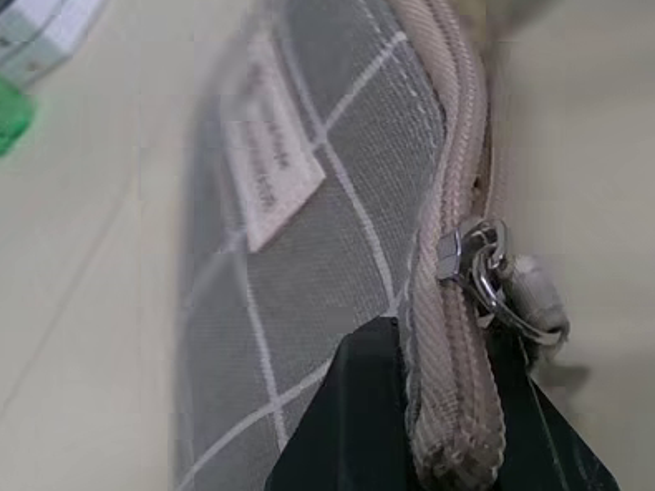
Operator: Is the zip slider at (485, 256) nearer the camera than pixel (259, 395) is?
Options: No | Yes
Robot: Yes
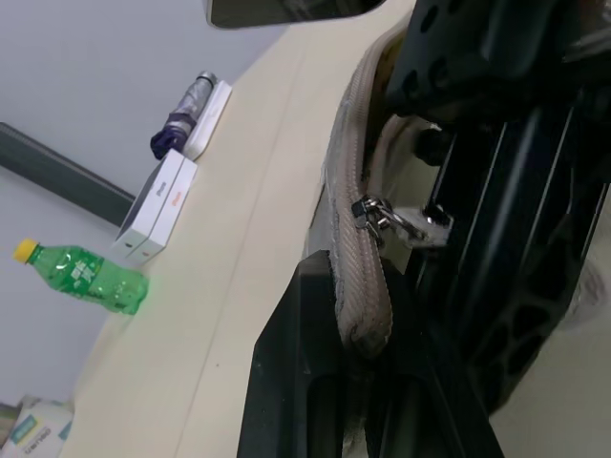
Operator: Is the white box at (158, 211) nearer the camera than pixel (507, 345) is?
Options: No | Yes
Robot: No
